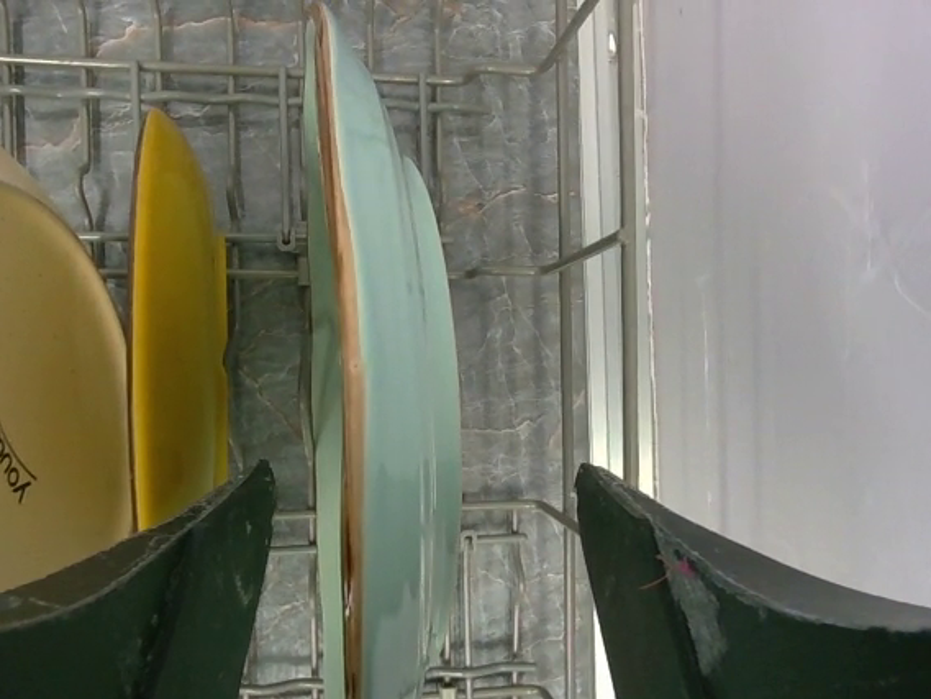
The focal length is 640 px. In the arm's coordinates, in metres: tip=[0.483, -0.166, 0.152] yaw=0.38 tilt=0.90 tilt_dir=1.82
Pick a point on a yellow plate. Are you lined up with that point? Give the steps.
Yellow plate: at (179, 312)
Going straight down, the gripper lands at: (376, 449)
Offset right in the picture ≈ -0.054 m
Offset up in the picture ≈ 0.039 m
Picture right, in the arm's axes = (cos(yaw), sin(yaw)) = (cos(0.38), sin(0.38)) = (0.929, 0.371)
Picture up, in the arm's axes = (-sin(yaw), cos(yaw)) = (-0.371, 0.929)
Move = offset right · picture right + offset up · picture up = -0.054 · (0.929, 0.371) + 0.039 · (-0.371, 0.929) = (-0.065, 0.016) m
New position = tip + move = (0.483, -0.166) + (-0.065, 0.016) = (0.418, -0.150) m
Distance to move = √((-0.065)² + 0.016²) = 0.067 m
Lined up (within 0.02 m)? 0.067 ≥ 0.02, so no
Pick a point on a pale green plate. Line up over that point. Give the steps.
Pale green plate: at (379, 412)
Going straight down, the gripper lands at: (376, 449)
Offset right in the picture ≈ -0.016 m
Offset up in the picture ≈ 0.017 m
Picture right, in the arm's axes = (cos(yaw), sin(yaw)) = (cos(0.38), sin(0.38)) = (0.929, 0.371)
Picture up, in the arm's axes = (-sin(yaw), cos(yaw)) = (-0.371, 0.929)
Move = offset right · picture right + offset up · picture up = -0.016 · (0.929, 0.371) + 0.017 · (-0.371, 0.929) = (-0.021, 0.010) m
New position = tip + move = (0.483, -0.166) + (-0.021, 0.010) = (0.462, -0.156) m
Distance to move = √((-0.021)² + 0.010²) = 0.023 m
Lined up already (within 0.02 m)? 0.023 ≥ 0.02, so no
